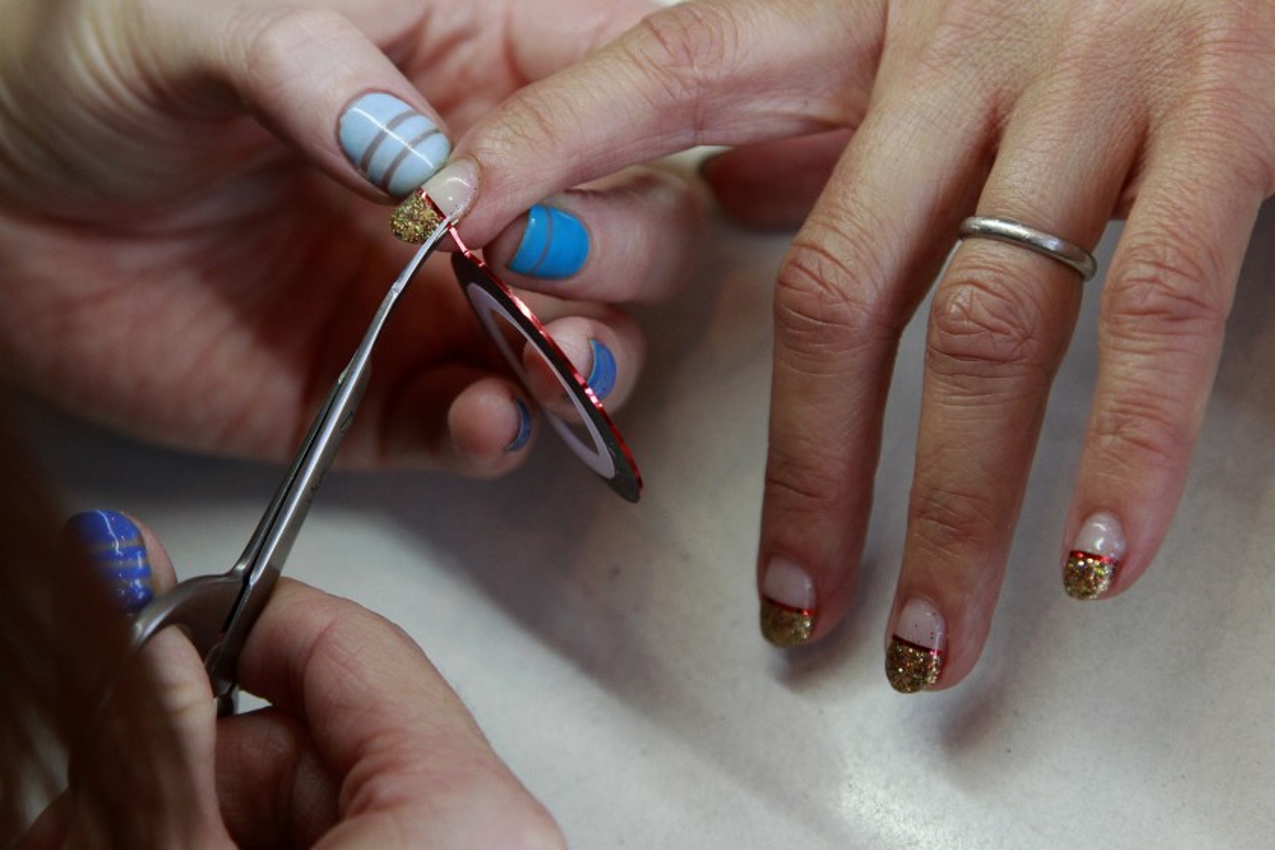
Prompt: how far is it the silver ring at pixel 1031,242 to the metal scissors at pixel 278,527
A. 11.4 cm
B. 7.1 cm
C. 4.4 cm
Response: A. 11.4 cm

Prompt: what depth is the metal scissors at pixel 278,527 at
A. 13.3 cm
B. 24.5 cm
C. 82.8 cm
D. 45.1 cm
Response: B. 24.5 cm

Prompt: What's the camera depth reading for pixel 811,497?
A. 59.2 cm
B. 27.4 cm
C. 86.9 cm
D. 40.3 cm
Response: B. 27.4 cm

Prompt: Can you measure pixel 40,387 to pixel 811,497?
A. 24.5 cm
B. 13.6 cm
Response: B. 13.6 cm

Prompt: Compare the silver ring at pixel 1031,242 with pixel 40,387: which one is closer to the camera?
A. the silver ring at pixel 1031,242
B. pixel 40,387
Response: A. the silver ring at pixel 1031,242

Prompt: Based on this photo, what's the distance between pixel 925,530 and pixel 164,18?
A. 6.5 cm
B. 59.8 cm
C. 13.7 cm
D. 28.6 cm
Response: C. 13.7 cm

Prompt: Give the depth of pixel 164,18 relative to the camera.
A. 12.8 cm
B. 26.9 cm
C. 56.5 cm
D. 118.9 cm
Response: B. 26.9 cm

Prompt: If I'm looking through this camera, how far away is pixel 925,530?
A. 26.1 cm
B. 45.5 cm
C. 79.3 cm
Response: A. 26.1 cm

